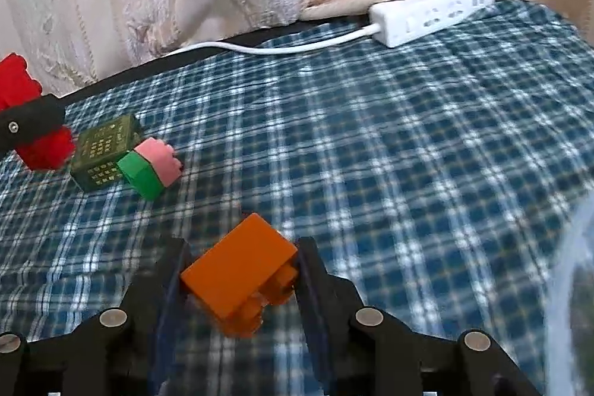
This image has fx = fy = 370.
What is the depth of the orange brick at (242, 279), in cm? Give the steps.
Real span ≈ 3.2 cm
Opposite edges: (206, 312), (288, 240)
Span in pixels = sqrt((288 - 206)^2 + (312 - 240)^2) = 109 px
Distance from the camera = focal length * real span / span in pixels = 370 * 3.2 / 109 = 10.9 cm
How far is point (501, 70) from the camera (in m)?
0.289
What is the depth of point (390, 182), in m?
0.241
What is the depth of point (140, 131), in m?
0.369
